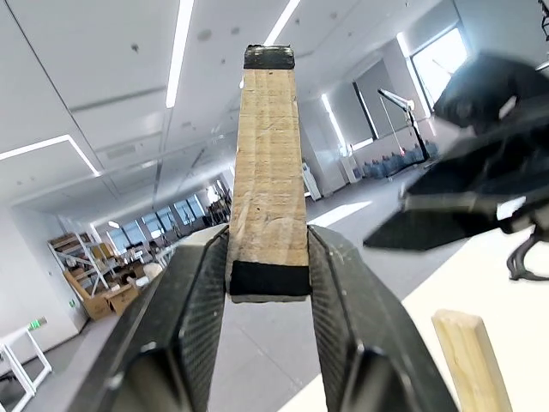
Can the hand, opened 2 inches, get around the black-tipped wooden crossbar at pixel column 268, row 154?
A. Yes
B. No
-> A. Yes
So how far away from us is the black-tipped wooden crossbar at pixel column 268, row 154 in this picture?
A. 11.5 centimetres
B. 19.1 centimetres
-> A. 11.5 centimetres
